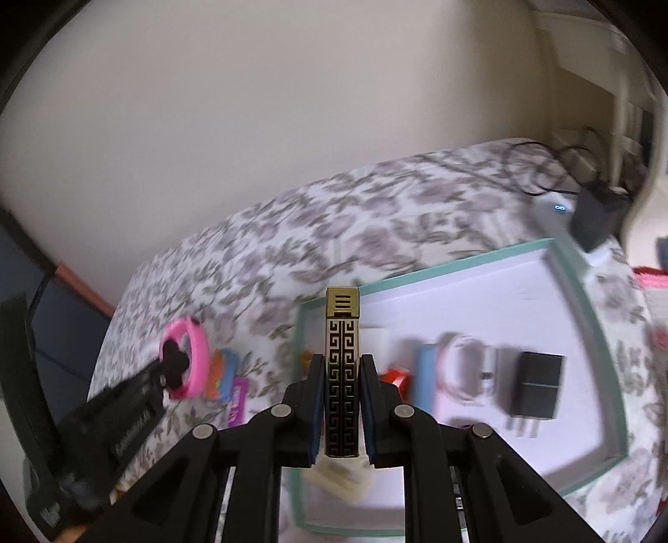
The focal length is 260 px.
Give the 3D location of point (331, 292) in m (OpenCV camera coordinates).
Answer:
(-0.004, -0.001, 0.124)

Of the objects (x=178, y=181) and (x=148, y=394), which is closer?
(x=148, y=394)

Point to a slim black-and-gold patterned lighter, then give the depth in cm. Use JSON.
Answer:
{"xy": [342, 334], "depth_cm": 11.6}

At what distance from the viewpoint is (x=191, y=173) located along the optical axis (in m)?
0.50

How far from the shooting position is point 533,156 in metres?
0.30

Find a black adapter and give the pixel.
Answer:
[592, 217]

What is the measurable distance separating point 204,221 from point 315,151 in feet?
1.23

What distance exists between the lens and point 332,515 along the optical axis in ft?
0.55

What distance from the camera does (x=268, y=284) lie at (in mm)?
357

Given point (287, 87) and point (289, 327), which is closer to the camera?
point (289, 327)

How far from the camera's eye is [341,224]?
0.37 m

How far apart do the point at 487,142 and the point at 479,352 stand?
0.41 metres

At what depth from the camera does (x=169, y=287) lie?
1.717 ft

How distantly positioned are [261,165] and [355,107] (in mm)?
227

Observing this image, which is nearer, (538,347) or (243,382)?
(538,347)

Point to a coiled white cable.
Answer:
(464, 368)

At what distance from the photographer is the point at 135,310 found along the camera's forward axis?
0.57m

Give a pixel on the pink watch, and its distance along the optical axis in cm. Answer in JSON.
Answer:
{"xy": [196, 354], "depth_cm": 15.2}

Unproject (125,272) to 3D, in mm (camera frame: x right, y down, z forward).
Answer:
(-963, -101, 864)

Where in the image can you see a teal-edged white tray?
[580, 287]

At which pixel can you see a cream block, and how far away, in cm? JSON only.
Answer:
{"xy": [338, 475], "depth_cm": 17.4}

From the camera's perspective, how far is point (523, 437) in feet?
0.47

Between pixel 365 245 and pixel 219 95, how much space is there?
16.66 inches
